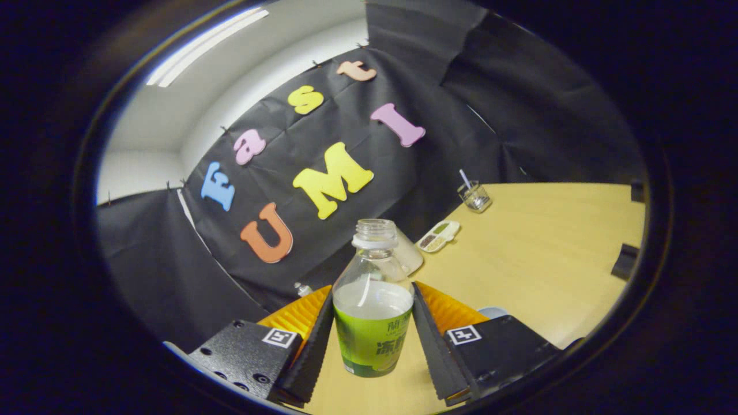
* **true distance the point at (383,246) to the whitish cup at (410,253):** 18.1 in.
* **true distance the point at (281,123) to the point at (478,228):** 44.4 in.
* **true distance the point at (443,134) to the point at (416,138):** 6.1 in.
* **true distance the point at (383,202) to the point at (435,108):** 26.7 in.
